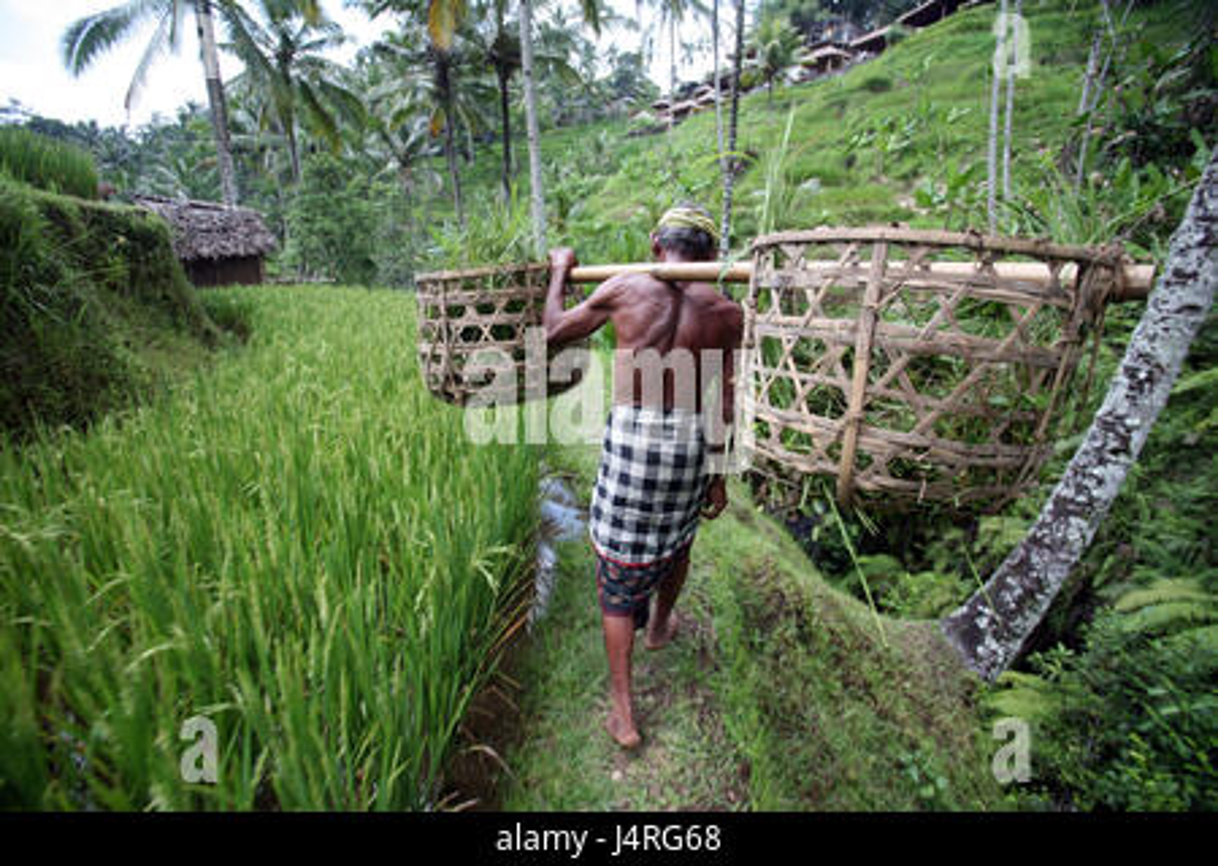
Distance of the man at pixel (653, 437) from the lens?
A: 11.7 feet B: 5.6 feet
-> B: 5.6 feet
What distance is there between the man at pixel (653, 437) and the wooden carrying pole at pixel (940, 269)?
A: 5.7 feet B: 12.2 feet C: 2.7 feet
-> C: 2.7 feet
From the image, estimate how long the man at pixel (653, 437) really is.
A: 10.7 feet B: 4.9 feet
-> B: 4.9 feet
